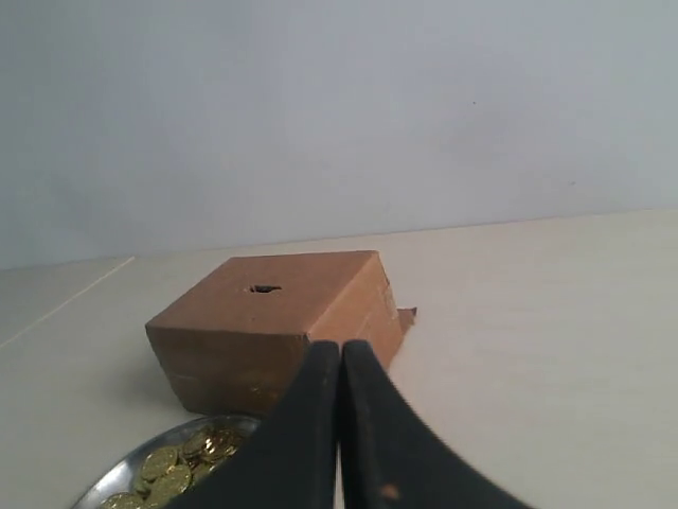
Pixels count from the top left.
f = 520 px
Looking through the camera, pixel 314,455 is about 7.2 cm away.
The z-distance from the camera to pixel 617,302 is 49.9 cm.
The depth offset of pixel 173,155 relative to pixel 302,122 is 15.6 cm.
From the viewpoint of this photo, pixel 368,186 is 77.8 cm away.
